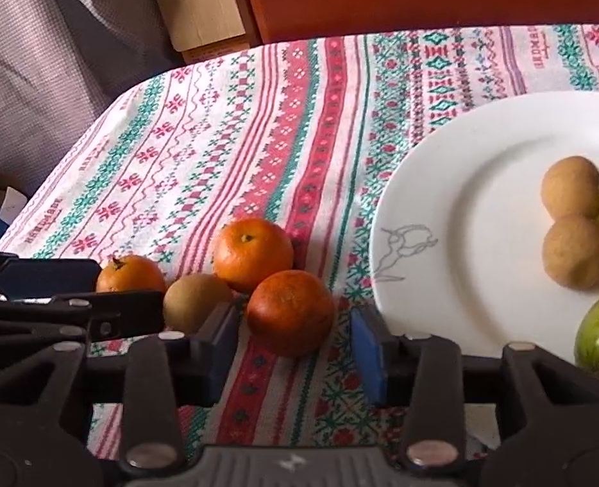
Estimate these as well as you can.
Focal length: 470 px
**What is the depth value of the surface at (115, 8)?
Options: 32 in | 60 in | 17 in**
17 in

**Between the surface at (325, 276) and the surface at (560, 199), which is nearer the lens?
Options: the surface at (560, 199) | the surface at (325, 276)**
the surface at (560, 199)

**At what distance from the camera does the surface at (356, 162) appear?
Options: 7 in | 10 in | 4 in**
10 in

